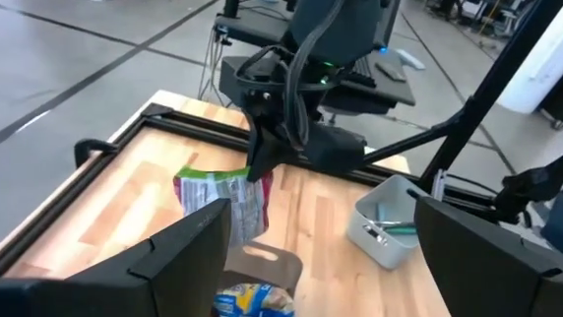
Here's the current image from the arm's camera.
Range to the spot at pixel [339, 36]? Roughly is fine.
approximately 237 millimeters
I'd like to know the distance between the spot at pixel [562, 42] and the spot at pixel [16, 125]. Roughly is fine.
approximately 5192 millimeters
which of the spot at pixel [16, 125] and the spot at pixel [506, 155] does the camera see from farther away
the spot at pixel [506, 155]
